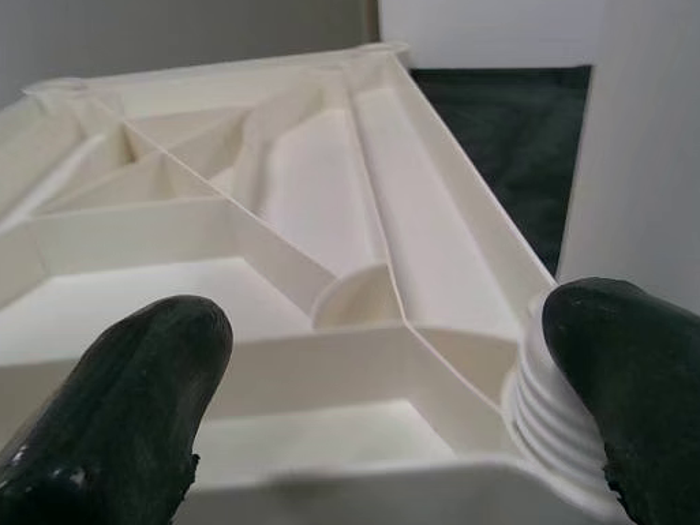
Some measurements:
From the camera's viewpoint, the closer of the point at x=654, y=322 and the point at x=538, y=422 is the point at x=654, y=322.
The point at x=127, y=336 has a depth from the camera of seven centimetres.
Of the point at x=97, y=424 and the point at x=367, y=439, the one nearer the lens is the point at x=97, y=424.
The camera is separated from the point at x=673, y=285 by nine centimetres.
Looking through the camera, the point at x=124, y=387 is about seven centimetres away.
